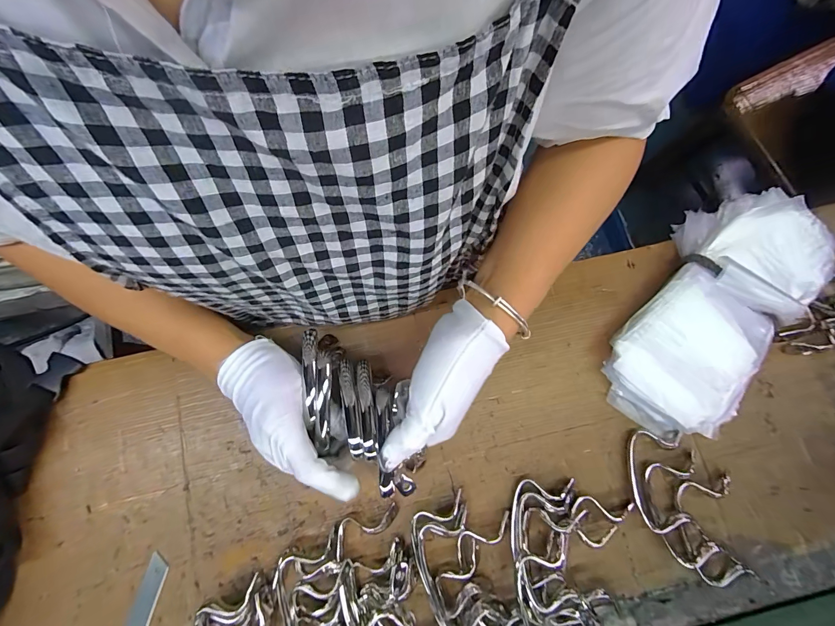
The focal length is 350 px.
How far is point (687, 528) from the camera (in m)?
0.316
